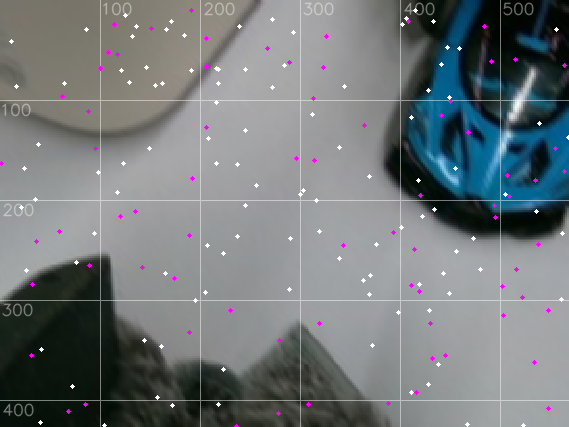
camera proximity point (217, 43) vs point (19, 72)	point (19, 72)
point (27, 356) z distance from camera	0.067 m
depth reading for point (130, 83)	0.191 m
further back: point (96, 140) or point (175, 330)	point (96, 140)
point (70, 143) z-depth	0.217 m
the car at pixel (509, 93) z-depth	0.208 m
